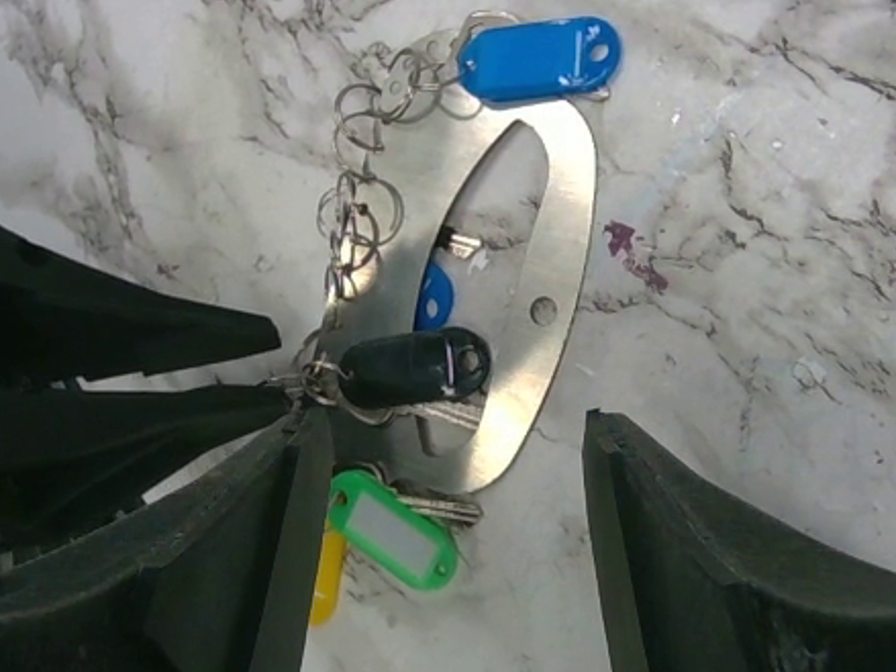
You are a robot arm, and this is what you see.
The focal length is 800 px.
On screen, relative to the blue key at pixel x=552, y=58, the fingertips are lower.
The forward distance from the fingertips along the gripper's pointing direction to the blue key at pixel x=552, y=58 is 125 mm.
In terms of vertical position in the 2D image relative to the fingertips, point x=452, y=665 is further down.
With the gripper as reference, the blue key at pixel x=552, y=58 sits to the right.
